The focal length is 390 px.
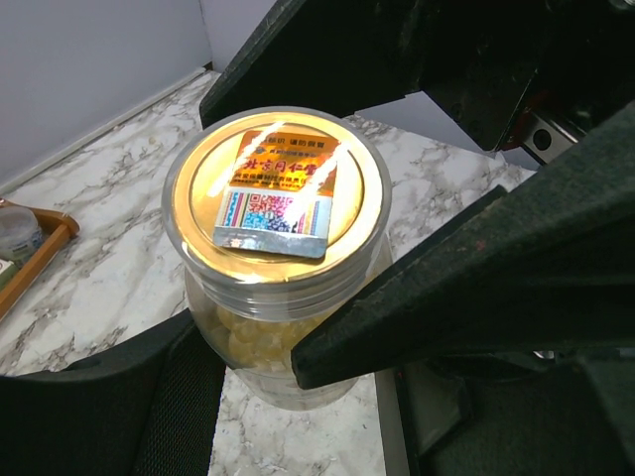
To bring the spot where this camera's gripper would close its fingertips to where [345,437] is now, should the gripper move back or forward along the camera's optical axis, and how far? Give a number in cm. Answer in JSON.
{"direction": "forward", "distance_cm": 22.5}

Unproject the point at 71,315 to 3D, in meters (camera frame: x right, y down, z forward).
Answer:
(-0.291, 0.085, 0.450)

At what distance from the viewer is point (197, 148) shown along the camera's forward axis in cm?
7.1

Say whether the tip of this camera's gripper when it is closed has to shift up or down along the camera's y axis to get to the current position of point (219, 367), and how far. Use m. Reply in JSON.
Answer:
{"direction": "down", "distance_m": 0.021}

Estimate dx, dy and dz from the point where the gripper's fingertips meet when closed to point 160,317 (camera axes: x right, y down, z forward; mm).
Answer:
(-181, 69, 304)

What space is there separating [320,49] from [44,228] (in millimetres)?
551

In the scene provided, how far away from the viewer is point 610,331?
0.237ft

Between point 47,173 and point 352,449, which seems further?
point 47,173

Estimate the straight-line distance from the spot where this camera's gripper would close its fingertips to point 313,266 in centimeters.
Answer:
8.9

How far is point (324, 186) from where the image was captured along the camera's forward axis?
2.60 inches

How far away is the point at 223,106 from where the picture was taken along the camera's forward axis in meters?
0.106

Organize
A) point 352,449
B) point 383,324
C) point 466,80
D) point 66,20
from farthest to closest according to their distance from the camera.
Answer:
point 66,20, point 352,449, point 466,80, point 383,324

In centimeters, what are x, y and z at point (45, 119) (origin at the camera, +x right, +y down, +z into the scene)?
(-45.2, -20.3, 63.0)

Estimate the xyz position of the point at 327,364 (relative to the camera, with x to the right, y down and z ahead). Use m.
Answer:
(0.001, 0.021, 0.067)

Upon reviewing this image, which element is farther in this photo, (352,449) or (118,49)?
(118,49)

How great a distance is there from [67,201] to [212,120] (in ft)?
1.919

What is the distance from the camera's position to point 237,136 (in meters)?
0.073

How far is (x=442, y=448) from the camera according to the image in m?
0.068

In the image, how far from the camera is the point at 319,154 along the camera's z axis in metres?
0.070

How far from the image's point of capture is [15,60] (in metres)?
0.564

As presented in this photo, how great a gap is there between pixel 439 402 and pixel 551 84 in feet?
0.295

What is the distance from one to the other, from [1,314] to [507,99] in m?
0.536

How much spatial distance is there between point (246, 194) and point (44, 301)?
20.31 inches

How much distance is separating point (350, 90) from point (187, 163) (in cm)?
7.0

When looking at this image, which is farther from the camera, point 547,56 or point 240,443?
point 240,443

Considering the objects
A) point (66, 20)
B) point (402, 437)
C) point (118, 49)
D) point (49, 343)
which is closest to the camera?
point (402, 437)

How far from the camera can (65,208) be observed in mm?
567
